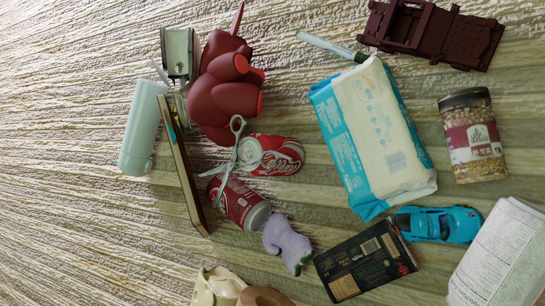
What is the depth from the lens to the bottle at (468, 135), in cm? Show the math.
Edge pixels: (460, 89), (482, 182)
Physical span parallel to the image plane ≈ 11.0 cm
Span in the image = √((482 − 460)² + (182 − 89)²) = 96 px
Focal length ≈ 390 px
Distance = focal length × physical span ÷ span in the image = 390 × 11.0 ÷ 96 = 44.7 cm
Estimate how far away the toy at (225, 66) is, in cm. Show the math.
Edge pixels: (244, 3), (200, 129)
Physical span parallel to the image plane ≈ 22.2 cm
Span in the image = √((244 − 200)² + (129 − 3)²) = 133 px
Distance = focal length × physical span ÷ span in the image = 390 × 22.2 ÷ 133 = 65.1 cm
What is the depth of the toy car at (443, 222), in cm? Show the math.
Edge pixels: (394, 223), (483, 223)
Physical span parallel to the image plane ≈ 11.0 cm
Span in the image = 483 − 394 = 89 px
Distance = focal length × physical span ÷ span in the image = 390 × 11.0 ÷ 89 = 48.2 cm
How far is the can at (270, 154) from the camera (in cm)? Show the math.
Edge pixels: (237, 153), (304, 153)
Physical span parallel to the image plane ≈ 10.3 cm
Span in the image = 304 − 237 = 67 px
Distance = focal length × physical span ÷ span in the image = 390 × 10.3 ÷ 67 = 60.0 cm
